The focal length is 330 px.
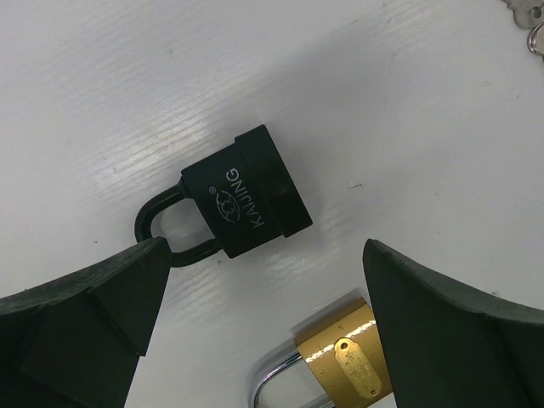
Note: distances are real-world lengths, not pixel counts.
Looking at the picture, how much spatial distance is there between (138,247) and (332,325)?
124 millimetres

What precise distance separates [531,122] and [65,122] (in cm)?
26.3

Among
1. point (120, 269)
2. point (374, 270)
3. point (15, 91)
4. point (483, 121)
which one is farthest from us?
point (483, 121)

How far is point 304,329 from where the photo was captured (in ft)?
0.688

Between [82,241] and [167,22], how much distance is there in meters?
0.125

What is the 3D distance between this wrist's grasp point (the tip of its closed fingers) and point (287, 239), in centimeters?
4.8

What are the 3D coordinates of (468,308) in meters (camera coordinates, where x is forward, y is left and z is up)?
(0.074, -0.043, -0.023)

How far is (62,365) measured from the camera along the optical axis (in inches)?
3.05

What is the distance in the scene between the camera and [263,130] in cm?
15.8

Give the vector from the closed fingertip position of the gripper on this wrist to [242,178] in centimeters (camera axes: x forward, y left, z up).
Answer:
(1.0, 1.1, 3.0)

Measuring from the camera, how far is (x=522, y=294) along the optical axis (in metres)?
0.221

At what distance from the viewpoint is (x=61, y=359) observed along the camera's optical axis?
0.253ft

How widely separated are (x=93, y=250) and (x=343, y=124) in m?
0.157

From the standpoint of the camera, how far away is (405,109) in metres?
0.187

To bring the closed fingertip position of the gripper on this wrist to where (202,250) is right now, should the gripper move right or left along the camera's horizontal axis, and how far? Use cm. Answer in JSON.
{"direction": "left", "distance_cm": 3.4}

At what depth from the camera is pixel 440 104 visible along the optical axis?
188 millimetres

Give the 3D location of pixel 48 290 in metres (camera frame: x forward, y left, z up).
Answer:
(0.086, 0.059, -0.022)

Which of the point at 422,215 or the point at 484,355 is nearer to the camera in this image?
the point at 484,355

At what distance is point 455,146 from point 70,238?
226 millimetres

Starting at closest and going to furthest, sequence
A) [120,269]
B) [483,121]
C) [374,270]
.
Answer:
1. [120,269]
2. [374,270]
3. [483,121]

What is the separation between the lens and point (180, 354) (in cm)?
20.5

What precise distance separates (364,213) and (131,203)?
133mm

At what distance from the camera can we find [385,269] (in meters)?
0.121

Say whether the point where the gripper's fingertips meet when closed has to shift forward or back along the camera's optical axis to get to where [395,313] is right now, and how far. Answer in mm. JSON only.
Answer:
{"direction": "back", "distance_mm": 40}

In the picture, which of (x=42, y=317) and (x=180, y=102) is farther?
(x=180, y=102)

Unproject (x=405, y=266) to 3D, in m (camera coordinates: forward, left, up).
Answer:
(0.107, -0.042, -0.019)

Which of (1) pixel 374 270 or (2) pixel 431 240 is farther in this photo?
(2) pixel 431 240
